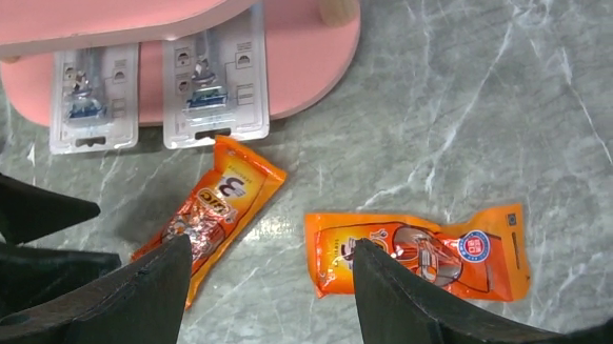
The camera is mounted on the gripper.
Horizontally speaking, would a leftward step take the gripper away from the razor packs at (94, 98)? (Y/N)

N.

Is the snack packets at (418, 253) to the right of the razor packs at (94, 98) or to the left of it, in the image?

Right.

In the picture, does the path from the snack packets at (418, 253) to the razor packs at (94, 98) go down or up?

Up.

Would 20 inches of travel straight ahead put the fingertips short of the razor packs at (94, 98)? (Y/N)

N.

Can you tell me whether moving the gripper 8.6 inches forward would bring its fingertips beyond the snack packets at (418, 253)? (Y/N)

Y.

